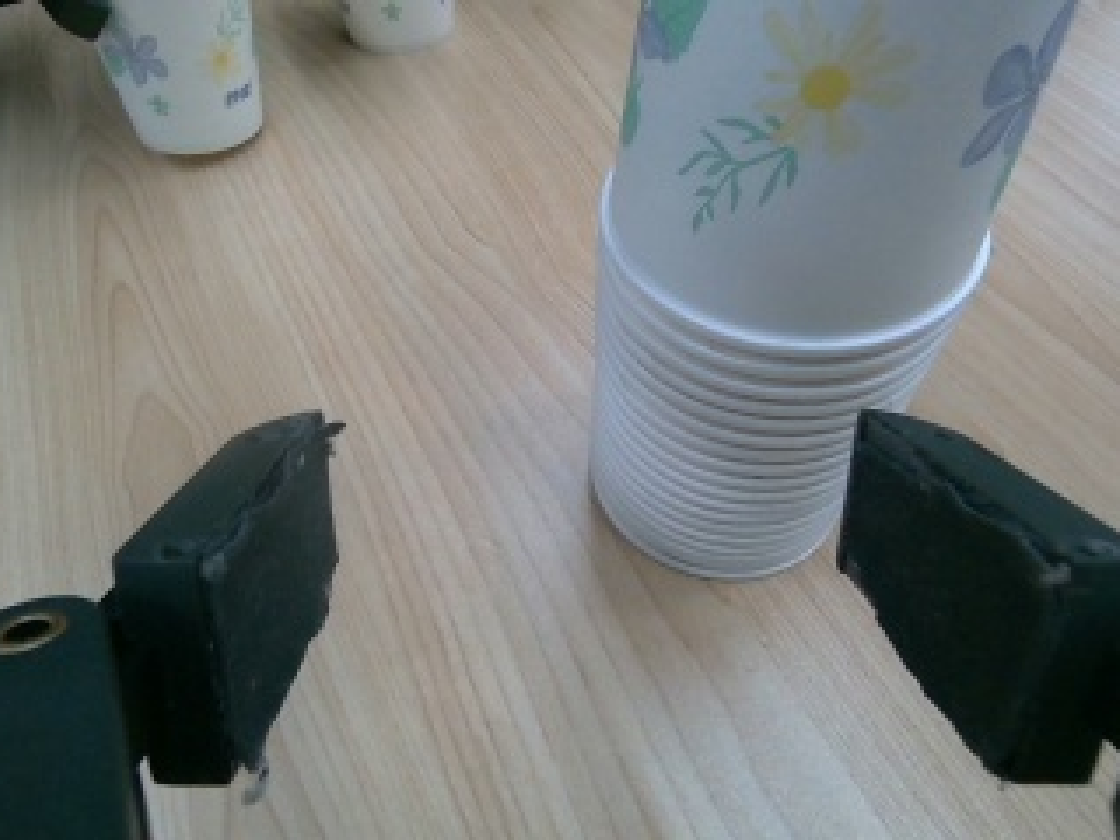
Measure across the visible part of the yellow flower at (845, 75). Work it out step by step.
Actual size ≈ 1.6 cm
Opposite edges: (770, 70), (899, 80)
Apparent size = √((899 − 770)² + (80 − 70)²) = 129 px
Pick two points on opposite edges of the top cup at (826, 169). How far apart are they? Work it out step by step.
Actual size ≈ 5.9 cm
Opposite edges: (617, 169), (1009, 169)
Apparent size = 1009 − 617 = 392 px
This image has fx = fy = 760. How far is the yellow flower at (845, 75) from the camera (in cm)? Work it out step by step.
Distance = focal length × actual size / apparent size = 760 × 1.6 / 129 = 9.4 cm
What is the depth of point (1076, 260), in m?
0.262
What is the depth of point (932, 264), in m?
0.119
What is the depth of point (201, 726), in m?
0.067
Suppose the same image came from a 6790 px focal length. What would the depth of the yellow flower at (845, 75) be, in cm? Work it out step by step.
Distance = focal length × actual size / apparent size = 6790 × 1.6 / 129 = 84.2 cm
